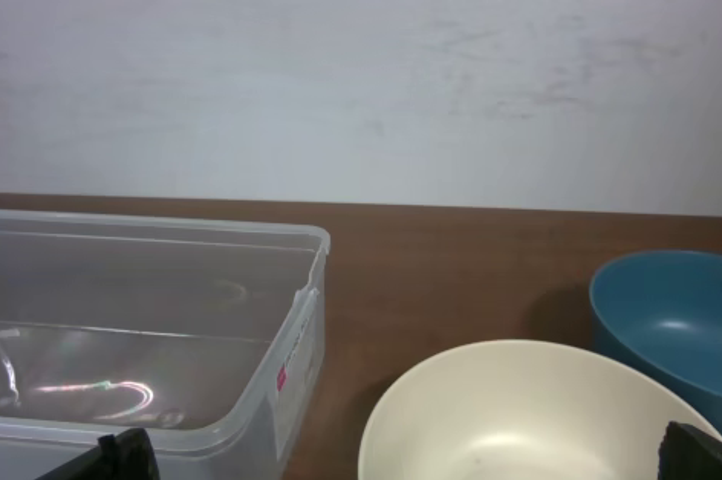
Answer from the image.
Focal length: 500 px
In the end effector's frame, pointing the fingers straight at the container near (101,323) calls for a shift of 9.4 in to the left and 5.2 in down.
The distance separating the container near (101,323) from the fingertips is 15.2 in.
